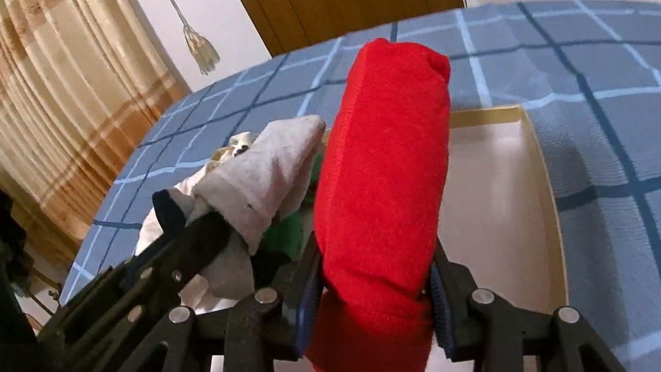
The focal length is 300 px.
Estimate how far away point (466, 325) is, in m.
0.060
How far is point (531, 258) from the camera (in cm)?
13.0
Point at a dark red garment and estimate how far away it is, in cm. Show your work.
Pixel: (385, 166)
Edges: (314, 227), (435, 238)
Span in pixels = sqrt((435 - 314)**2 + (238 - 227)**2) = 121 px
Physical span ~ 3.8 cm
Depth = focal length * physical span / span in pixels = 300 * 3.8 / 121 = 9.4 cm
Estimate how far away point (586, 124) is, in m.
0.170
